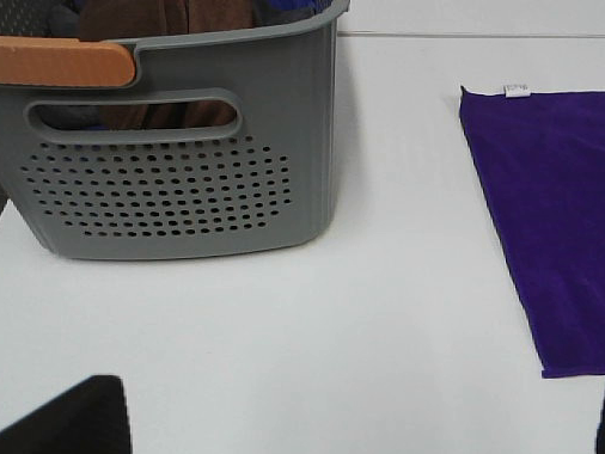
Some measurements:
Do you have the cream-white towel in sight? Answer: no
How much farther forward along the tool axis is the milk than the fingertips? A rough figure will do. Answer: milk not found
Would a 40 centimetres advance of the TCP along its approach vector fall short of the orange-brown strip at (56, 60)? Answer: no
